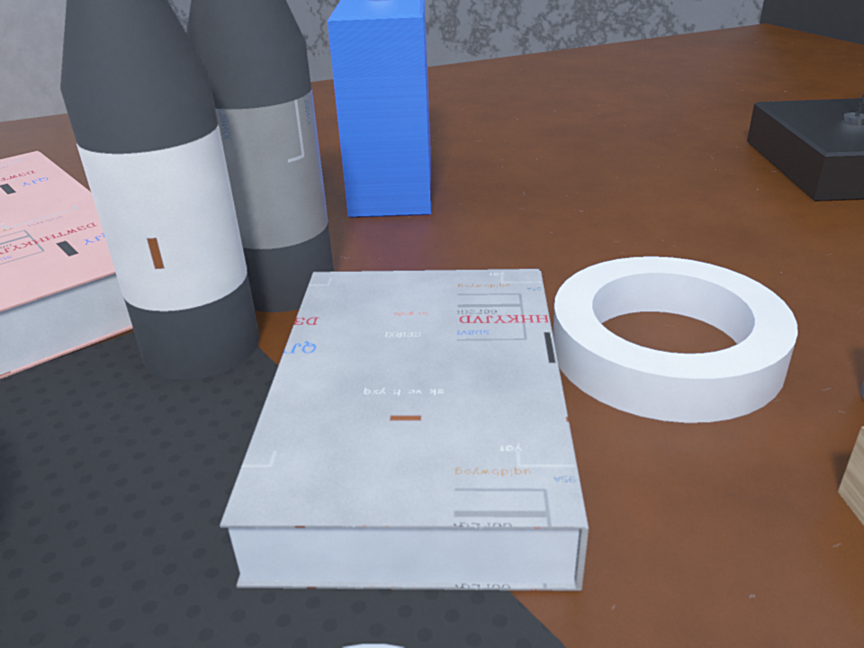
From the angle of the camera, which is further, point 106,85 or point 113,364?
point 113,364

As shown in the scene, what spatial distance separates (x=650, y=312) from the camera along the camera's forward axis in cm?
39.9

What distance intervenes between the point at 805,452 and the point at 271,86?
0.953ft

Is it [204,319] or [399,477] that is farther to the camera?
[204,319]

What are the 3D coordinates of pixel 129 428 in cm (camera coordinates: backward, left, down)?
(-33.0, 13.7, 4.7)

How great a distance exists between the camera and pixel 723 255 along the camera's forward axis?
0.452 meters

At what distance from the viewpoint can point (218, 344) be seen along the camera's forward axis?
0.356m

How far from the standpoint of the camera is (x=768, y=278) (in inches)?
16.76

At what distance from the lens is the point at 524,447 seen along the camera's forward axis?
0.264 m

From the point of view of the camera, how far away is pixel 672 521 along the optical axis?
0.274 m

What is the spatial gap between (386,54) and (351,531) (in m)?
0.324

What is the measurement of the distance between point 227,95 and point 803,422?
303mm

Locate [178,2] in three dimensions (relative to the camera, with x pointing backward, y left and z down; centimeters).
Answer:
(-307.1, 106.7, -135.5)

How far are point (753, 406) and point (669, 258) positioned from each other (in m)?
0.106

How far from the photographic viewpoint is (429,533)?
0.239 m

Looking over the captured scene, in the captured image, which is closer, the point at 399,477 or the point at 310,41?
the point at 399,477

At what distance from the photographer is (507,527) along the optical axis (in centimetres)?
23.3
